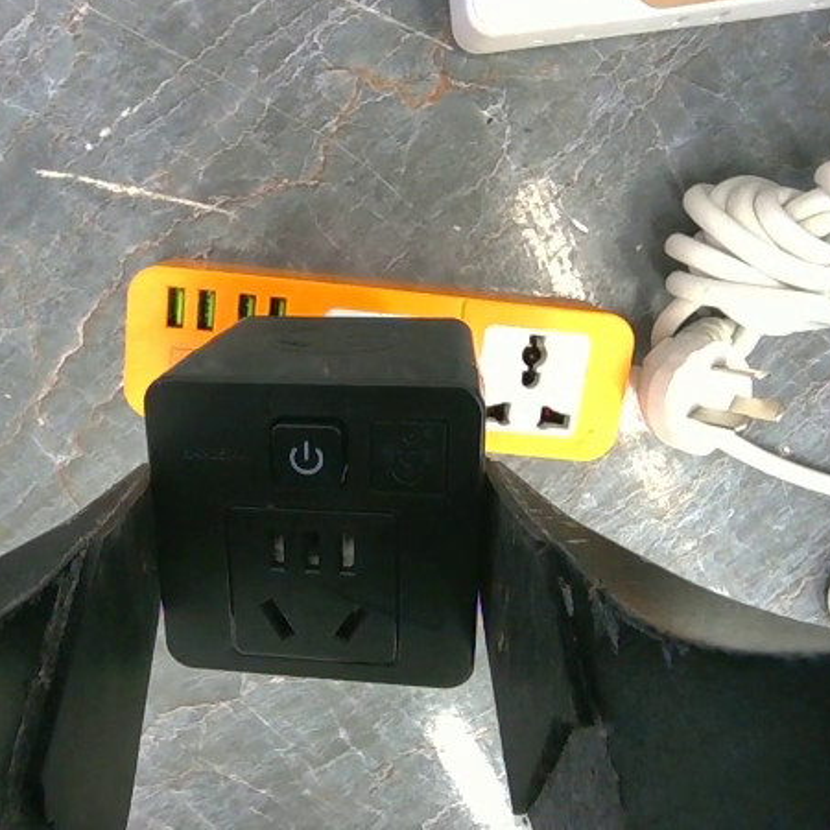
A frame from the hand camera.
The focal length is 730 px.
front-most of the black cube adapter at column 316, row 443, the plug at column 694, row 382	the black cube adapter
